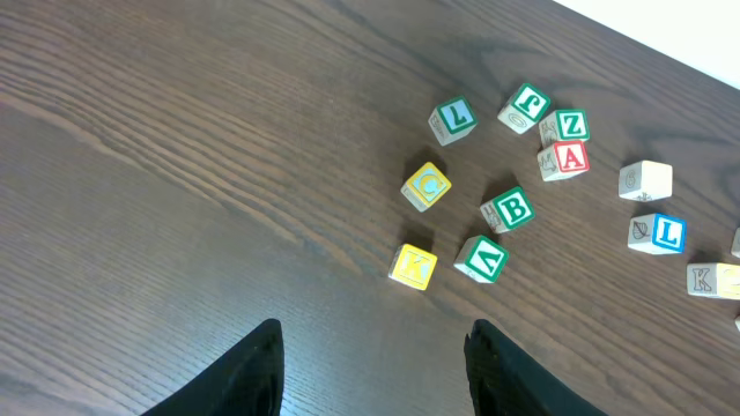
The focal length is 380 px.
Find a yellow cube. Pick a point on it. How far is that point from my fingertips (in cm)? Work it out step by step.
Where the fingertips would meet: pixel (369, 341), depth ≈ 9.5 cm
Yellow cube: pixel (414, 261), depth ≈ 30.9 cm
Ahead = object depth − fingertip depth = 30.9 − 9.5 = 21.4 cm
Right of the fingertips ≈ 3.5 cm
Down from the fingertips ≈ 1.0 cm
Total distance = √(ahead² + right² + down²) = √(21.4² + 3.5² + 1.0²) = 21.7 cm
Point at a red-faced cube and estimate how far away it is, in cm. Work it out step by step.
Position in the image: (563, 157)
Edge pixels: (559, 143), (566, 178)
Size in the image = √((566 − 559)² + (178 − 143)²) = 36 px
Real size ≈ 3.3 cm
Distance = focal length × real size ÷ size in the image = 380 × 3.3 ÷ 36 = 34.8 cm
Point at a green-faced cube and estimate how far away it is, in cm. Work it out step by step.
Position in the image: (453, 121)
Edge pixels: (432, 130), (472, 111)
Size in the image = √((472 − 432)² + (130 − 111)²) = 44 px
Real size ≈ 3.9 cm
Distance = focal length × real size ÷ size in the image = 380 × 3.9 ÷ 44 = 33.7 cm
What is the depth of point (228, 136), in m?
0.344
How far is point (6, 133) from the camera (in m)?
0.326
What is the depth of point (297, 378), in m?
0.313
